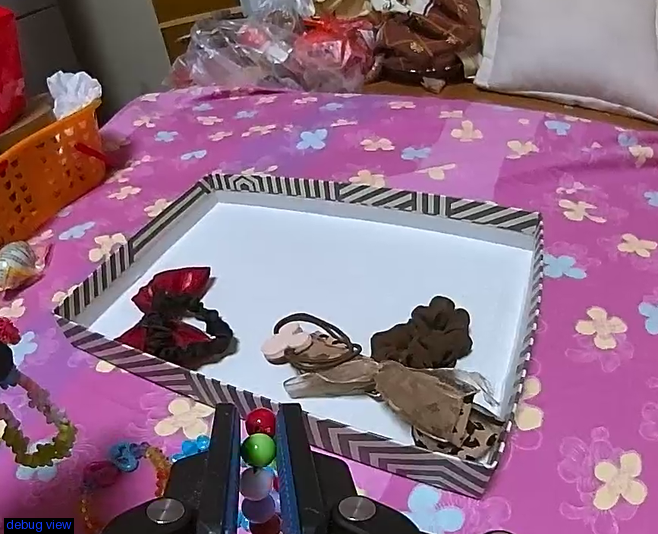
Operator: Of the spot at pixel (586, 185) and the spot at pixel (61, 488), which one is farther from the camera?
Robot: The spot at pixel (586, 185).
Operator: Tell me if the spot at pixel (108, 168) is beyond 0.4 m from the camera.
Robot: Yep.
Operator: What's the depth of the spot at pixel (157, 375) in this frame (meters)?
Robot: Approx. 0.283 m.
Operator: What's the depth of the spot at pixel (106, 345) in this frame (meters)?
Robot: Approx. 0.294 m.
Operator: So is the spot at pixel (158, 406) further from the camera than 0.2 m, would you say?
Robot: Yep.
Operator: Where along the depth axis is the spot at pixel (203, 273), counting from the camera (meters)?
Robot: Approx. 0.368 m.
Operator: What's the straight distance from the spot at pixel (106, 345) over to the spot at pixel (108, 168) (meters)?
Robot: Approx. 0.437 m.
